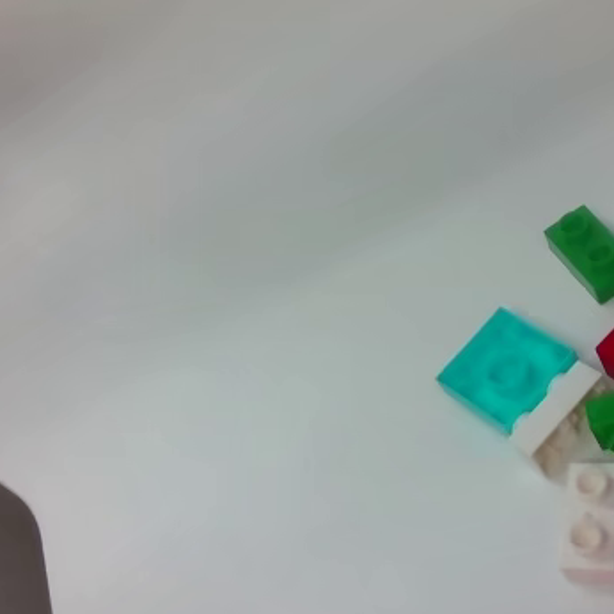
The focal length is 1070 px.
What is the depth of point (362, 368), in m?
0.372
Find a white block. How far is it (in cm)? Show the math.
Location: (597, 487)
Edge pixels: (591, 583), (594, 464)
Size in the image = sqrt((594 - 591)^2 + (583 - 464)^2) = 119 px
Real size ≈ 3.3 cm
Distance from the camera = focal length * real size / size in the image = 1070 * 3.3 / 119 = 29.7 cm
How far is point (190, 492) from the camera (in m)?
0.378
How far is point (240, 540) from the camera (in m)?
0.357
